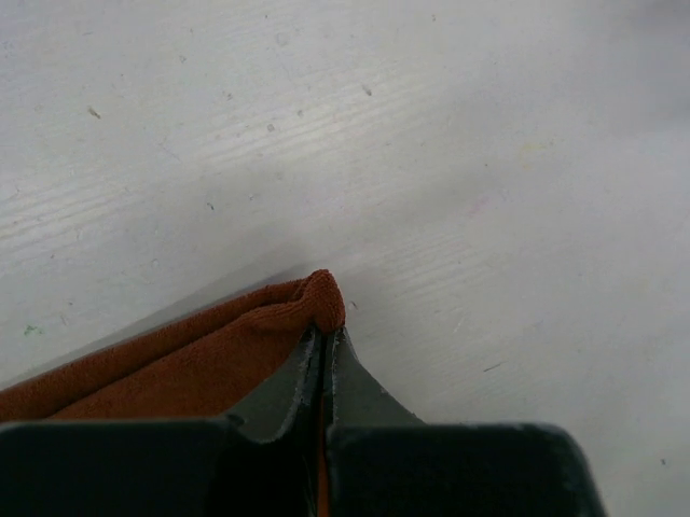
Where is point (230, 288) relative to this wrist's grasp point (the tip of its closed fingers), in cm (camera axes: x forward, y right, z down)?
(3.1, -4.4, -1.3)

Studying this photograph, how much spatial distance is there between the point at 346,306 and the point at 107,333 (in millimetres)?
101

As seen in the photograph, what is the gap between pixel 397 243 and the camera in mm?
192

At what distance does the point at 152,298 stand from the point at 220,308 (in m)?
0.028

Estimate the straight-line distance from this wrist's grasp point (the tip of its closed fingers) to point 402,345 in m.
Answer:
0.065

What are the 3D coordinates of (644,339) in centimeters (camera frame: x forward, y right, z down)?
(23.5, 16.5, 4.4)

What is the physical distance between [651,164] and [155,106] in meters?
0.237

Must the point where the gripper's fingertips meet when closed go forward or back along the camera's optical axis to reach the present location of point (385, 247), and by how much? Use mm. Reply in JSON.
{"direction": "forward", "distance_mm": 43}

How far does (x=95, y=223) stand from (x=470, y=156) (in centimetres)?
16.1

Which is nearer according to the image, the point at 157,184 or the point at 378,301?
the point at 157,184

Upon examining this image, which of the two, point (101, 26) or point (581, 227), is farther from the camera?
point (581, 227)

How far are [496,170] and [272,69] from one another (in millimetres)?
109

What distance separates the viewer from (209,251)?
17.5cm

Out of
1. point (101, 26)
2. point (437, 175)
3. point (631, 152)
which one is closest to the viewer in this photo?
point (101, 26)

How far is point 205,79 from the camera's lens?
163 millimetres

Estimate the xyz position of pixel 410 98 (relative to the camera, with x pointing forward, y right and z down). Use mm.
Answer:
(182, 25, -71)

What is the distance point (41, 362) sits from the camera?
0.553 ft

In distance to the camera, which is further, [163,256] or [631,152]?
[631,152]

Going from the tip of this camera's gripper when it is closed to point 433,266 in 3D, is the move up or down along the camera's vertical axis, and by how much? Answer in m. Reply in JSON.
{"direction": "up", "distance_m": 0.022}

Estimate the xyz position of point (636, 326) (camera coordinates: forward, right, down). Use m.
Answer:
(0.232, 0.159, 0.036)

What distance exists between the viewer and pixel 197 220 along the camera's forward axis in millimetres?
172

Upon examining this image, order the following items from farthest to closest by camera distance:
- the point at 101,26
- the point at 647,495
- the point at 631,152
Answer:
the point at 647,495
the point at 631,152
the point at 101,26

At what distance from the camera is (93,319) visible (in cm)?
17.0

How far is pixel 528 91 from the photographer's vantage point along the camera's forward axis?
193 millimetres

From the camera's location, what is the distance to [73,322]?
16.9 cm

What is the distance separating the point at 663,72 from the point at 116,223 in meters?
0.263

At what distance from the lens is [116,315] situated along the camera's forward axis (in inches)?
6.76
